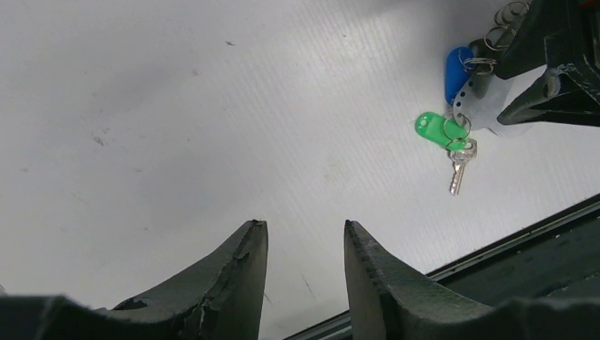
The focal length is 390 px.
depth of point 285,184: 34.6cm
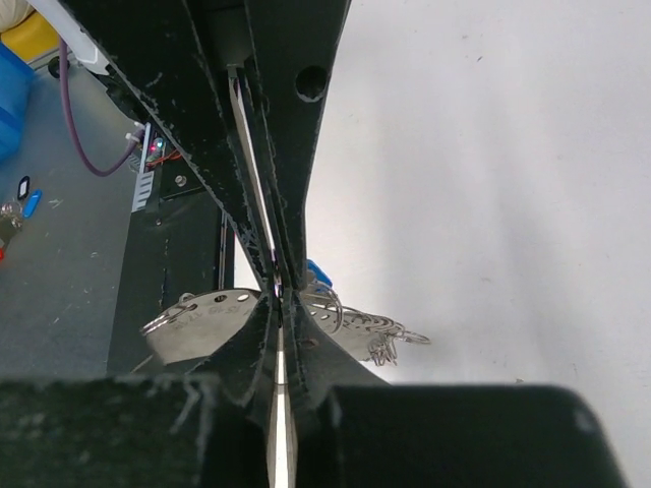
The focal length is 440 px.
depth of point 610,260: 33.4cm
